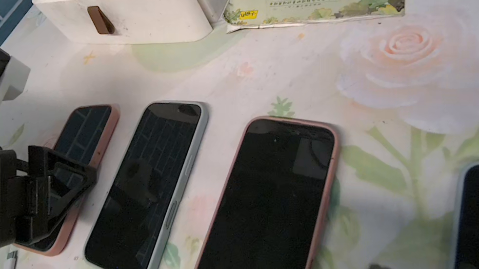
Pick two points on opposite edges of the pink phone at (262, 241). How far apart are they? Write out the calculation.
Physical size: about 7.3 cm
Edges: (209, 229), (315, 253)
Apparent size = sqrt((315 - 209)^2 + (253 - 229)^2) = 109 px
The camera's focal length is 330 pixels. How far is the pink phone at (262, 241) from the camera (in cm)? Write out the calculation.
Depth = focal length * physical size / apparent size = 330 * 7.3 / 109 = 22.1 cm
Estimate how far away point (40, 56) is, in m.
0.544
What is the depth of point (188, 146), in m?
0.292
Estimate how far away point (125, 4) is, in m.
0.369
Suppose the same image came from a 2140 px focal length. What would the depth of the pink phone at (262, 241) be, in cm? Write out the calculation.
Depth = focal length * physical size / apparent size = 2140 * 7.3 / 109 = 143.3 cm
